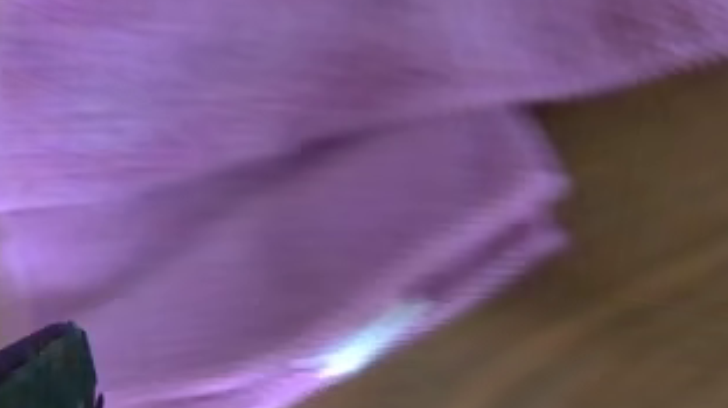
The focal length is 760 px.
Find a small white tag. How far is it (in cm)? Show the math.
Position in the image: (360, 350)
Edges: (319, 374), (427, 305)
Apparent size = √((427 - 319)² + (374 - 305)²) = 128 px
Physical size ≈ 2.5 cm
Distance = focal length × physical size / apparent size = 760 × 2.5 / 128 = 14.8 cm
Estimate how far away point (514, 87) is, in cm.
15.2
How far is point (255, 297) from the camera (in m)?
0.150
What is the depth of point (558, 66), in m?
0.152
